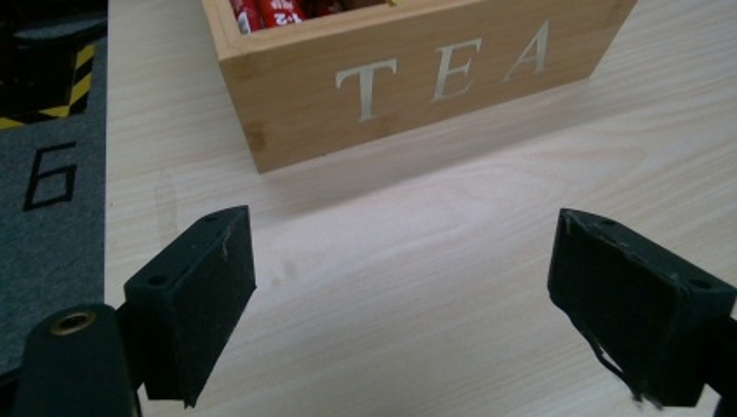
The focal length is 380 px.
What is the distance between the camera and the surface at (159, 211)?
Approx. 19.7 cm

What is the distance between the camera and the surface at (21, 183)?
Approx. 95.5 cm

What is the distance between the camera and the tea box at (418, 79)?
Approx. 19.6 cm

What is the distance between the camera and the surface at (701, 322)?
Approx. 6.1 cm

